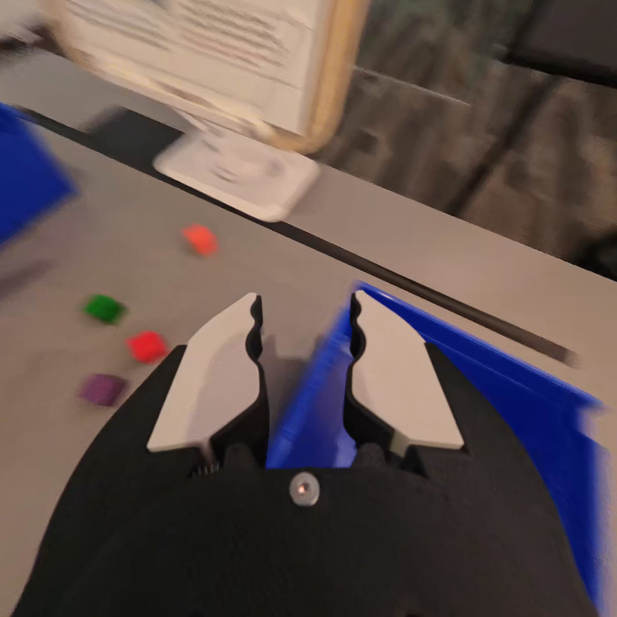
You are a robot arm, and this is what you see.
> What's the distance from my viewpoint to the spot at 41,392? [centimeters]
27.2 cm.
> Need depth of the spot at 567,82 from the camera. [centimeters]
234.8 cm.
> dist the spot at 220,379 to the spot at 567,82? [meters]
3.884 m.
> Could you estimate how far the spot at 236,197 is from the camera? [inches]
16.1 in.
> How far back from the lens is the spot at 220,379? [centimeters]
7.9 cm.
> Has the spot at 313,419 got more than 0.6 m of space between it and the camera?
No.
